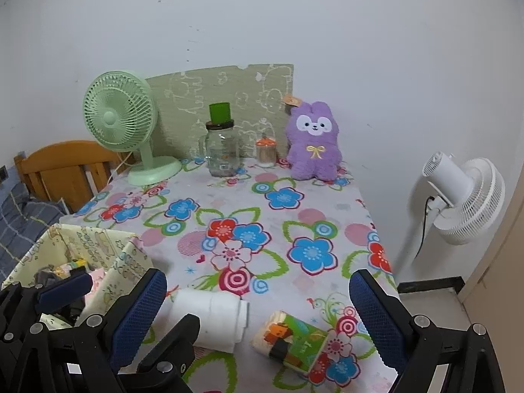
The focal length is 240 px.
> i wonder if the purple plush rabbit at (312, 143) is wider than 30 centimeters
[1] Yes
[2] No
2
